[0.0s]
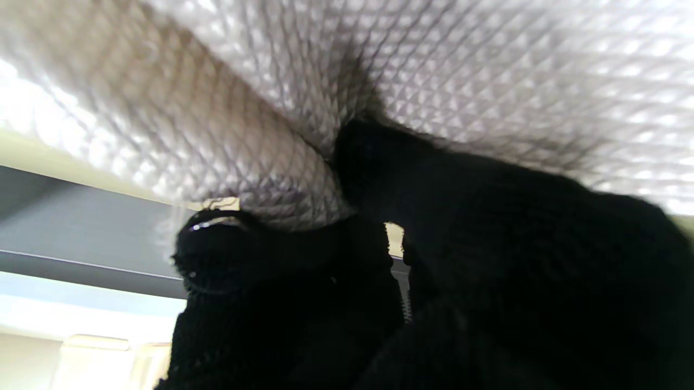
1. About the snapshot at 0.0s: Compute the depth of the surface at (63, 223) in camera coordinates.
It's 41.4 cm away.
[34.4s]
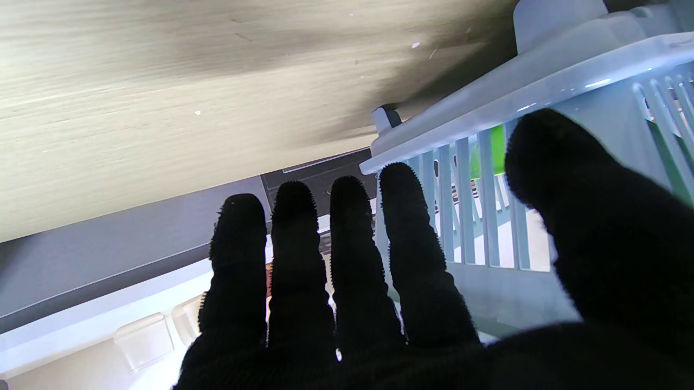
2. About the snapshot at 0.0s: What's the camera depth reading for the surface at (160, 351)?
About 39.2 cm from the camera.
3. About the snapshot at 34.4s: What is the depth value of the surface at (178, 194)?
The camera is 48.1 cm from the surface at (178, 194).
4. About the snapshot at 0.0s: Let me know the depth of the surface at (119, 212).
Approximately 43.4 cm.
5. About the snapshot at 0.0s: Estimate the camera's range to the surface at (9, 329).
Looks like 36.6 cm.
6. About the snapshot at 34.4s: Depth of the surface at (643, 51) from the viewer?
That's 12.6 cm.
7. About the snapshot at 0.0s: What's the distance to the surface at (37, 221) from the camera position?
The depth is 40.9 cm.
